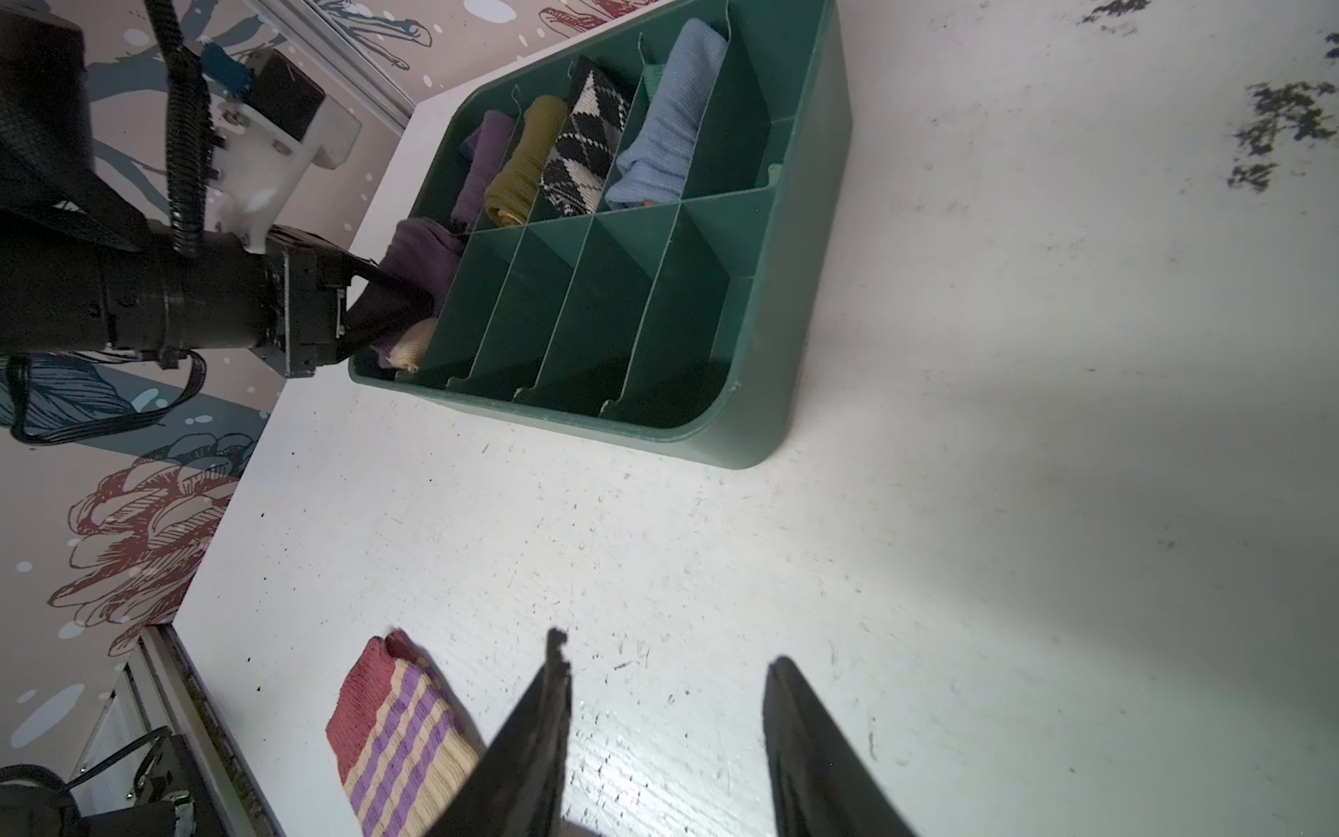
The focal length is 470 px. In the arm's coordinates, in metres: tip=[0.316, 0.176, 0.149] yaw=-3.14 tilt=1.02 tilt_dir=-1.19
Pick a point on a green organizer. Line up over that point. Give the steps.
Green organizer: pixel (593, 333)
Going straight down, the gripper lands at: (824, 662)
Offset right in the image: about -0.094 m
Offset up in the image: about 0.158 m
Image right, in the arm's axes = (cos(yaw), sin(yaw)) = (cos(-3.14), sin(-3.14)) = (-1.000, -0.002)
Image up, in the arm's axes = (-sin(yaw), cos(yaw)) = (0.002, -1.000)
Move = offset right * image right + offset up * image up = -0.094 * (-1.000, -0.002) + 0.158 * (0.002, -1.000) = (0.094, -0.158) m
Goal = tip + move = (0.316, 0.176) + (0.094, -0.158) = (0.410, 0.018) m
Length of the move = sqrt(0.094^2 + (-0.158)^2) = 0.184 m
Lined up to begin with (within 0.02 m)? 0.184 >= 0.02, so no
